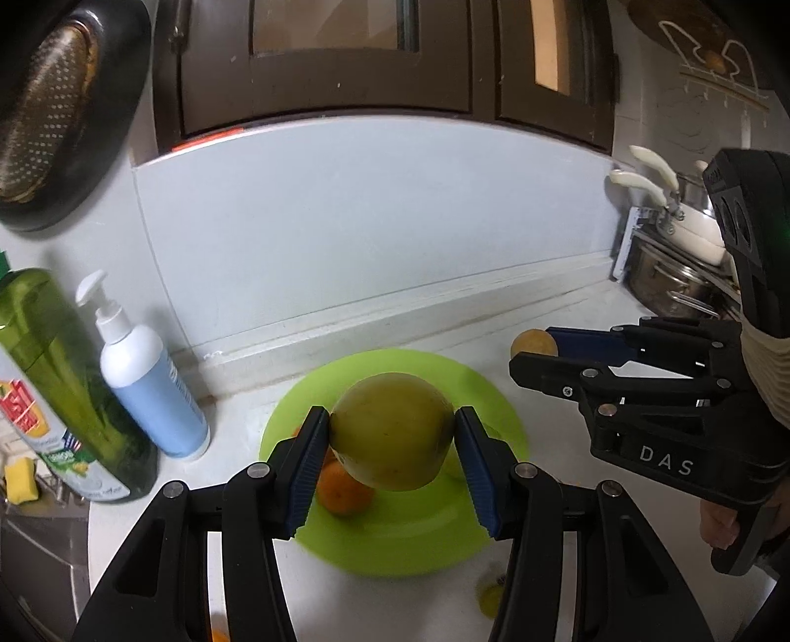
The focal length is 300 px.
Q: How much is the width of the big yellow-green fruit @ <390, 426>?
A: 4.7cm
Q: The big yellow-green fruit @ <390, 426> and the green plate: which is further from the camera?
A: the green plate
